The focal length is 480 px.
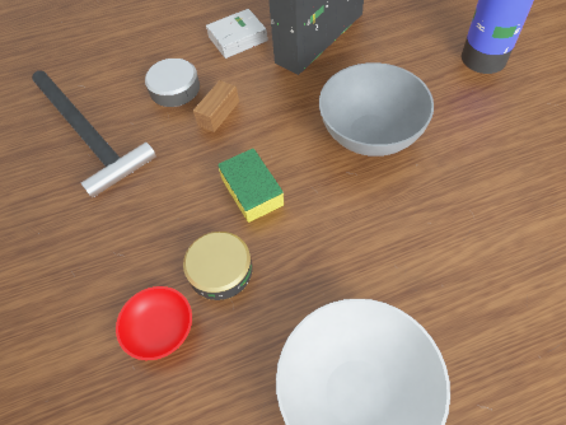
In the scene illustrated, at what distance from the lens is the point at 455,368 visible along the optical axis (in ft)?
1.832

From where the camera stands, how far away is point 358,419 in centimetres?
53.3

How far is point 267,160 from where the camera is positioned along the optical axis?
2.404 feet

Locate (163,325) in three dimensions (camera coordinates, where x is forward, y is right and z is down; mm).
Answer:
(603, -148, 139)

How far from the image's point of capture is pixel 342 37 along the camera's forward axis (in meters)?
0.869

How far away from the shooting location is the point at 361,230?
66.0cm

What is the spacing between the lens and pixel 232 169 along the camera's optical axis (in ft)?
2.241

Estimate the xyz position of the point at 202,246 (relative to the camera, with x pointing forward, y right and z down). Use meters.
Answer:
(0.623, -0.102, 0.043)

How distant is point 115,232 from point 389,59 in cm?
53.3

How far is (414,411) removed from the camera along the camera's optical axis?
20.43 inches

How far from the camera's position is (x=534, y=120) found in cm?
74.4

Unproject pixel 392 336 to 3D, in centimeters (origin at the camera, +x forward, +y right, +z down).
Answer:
(55.3, 12.5, 14.2)

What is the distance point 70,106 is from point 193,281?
1.280ft

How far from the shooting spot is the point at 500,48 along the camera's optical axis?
29.85 inches
